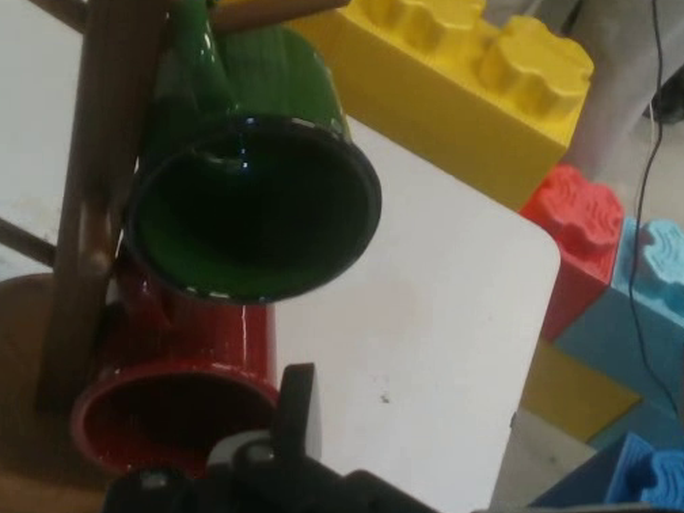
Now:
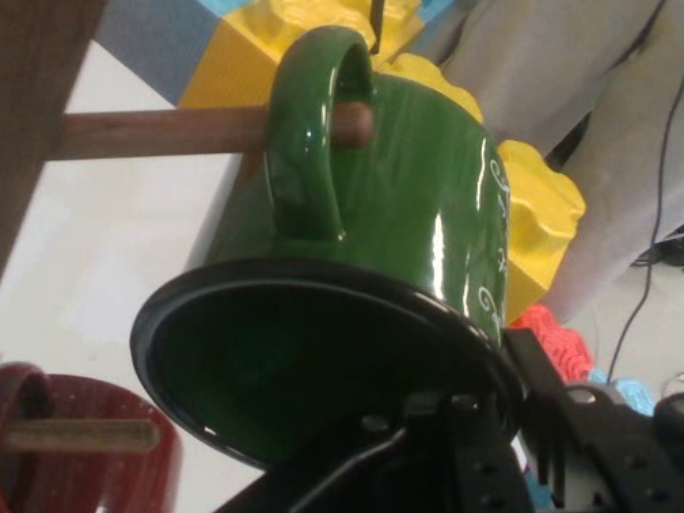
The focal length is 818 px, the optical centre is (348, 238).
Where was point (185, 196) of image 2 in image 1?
hidden
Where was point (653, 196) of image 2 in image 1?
[654, 43]
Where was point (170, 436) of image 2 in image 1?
hidden
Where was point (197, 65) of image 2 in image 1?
out of view
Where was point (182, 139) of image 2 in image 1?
[236, 20]
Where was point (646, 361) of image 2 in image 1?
out of view
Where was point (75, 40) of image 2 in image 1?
out of view
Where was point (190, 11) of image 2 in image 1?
out of view
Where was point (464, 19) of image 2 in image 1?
out of view
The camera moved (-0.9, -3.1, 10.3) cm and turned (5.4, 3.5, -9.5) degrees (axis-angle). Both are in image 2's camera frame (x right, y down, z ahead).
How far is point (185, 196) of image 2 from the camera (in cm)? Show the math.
Match in image 1: hidden, so can't triangulate
Estimated depth: about 54.4 cm
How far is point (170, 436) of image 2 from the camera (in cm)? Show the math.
Match in image 1: hidden, so can't triangulate
Estimated depth: about 31.7 cm
